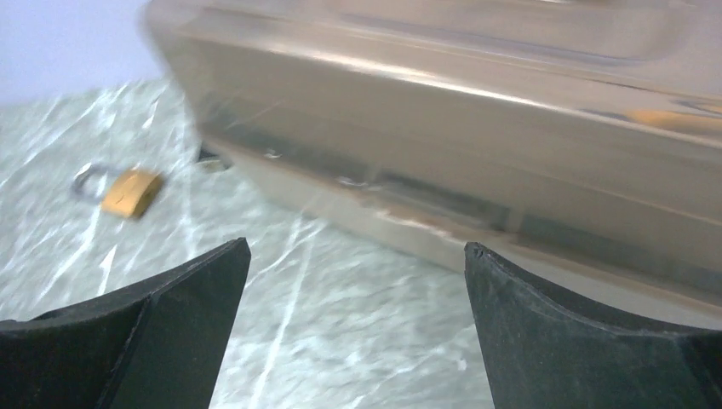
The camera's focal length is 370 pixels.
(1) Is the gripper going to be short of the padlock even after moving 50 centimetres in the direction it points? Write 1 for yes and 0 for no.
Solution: 0
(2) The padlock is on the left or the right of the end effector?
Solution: left
